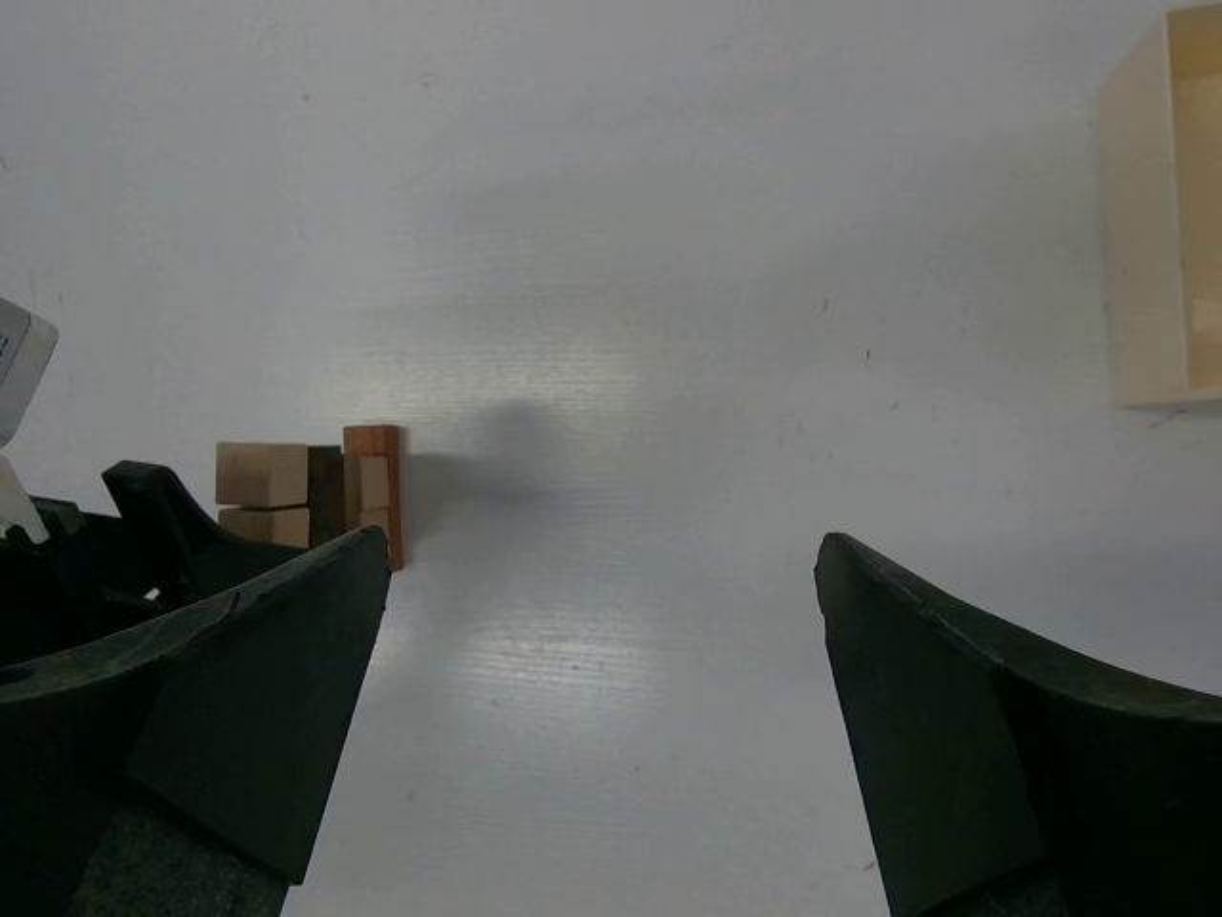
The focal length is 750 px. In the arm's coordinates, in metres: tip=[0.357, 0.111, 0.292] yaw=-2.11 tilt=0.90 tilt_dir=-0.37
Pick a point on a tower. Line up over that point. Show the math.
Tower: at (316, 497)
Going straight down, the gripper lands at: (728, 492)
Gap right in the picture: about -0.201 m
Gap up in the picture: about 0.000 m
Picture right, in the arm's axes = (cos(yaw), sin(yaw)) = (cos(-2.11), sin(-2.11)) = (-0.513, -0.858)
Picture up, in the arm's axes = (-sin(yaw), cos(yaw)) = (0.858, -0.513)
Move = gap right * picture right + gap up * picture up = -0.201 * (-0.513, -0.858) + 0.000 * (0.858, -0.513) = (0.103, 0.172) m
Target = tip + move = (0.357, 0.111) + (0.103, 0.172) = (0.460, 0.283) m
Length of the move = sqrt(0.103^2 + 0.172^2) = 0.200 m
Lined up already (within 0.02 m)? 0.200 >= 0.02, so no
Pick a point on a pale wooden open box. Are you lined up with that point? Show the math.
Pale wooden open box: at (1165, 209)
Going straight down, the gripper lands at: (728, 492)
Gap right in the picture: about 0.198 m
Gap up in the picture: about 0.128 m
Picture right, in the arm's axes = (cos(yaw), sin(yaw)) = (cos(-2.11), sin(-2.11)) = (-0.513, -0.858)
Picture up, in the arm's axes = (-sin(yaw), cos(yaw)) = (0.858, -0.513)
Move = gap right * picture right + gap up * picture up = 0.198 * (-0.513, -0.858) + 0.128 * (0.858, -0.513) = (0.008, -0.236) m
Target = tip + move = (0.357, 0.111) + (0.008, -0.236) = (0.365, -0.125) m
Length of the move = sqrt(0.008^2 + (-0.236)^2) = 0.236 m
Lined up (within 0.02 m)? 0.236 >= 0.02, so no
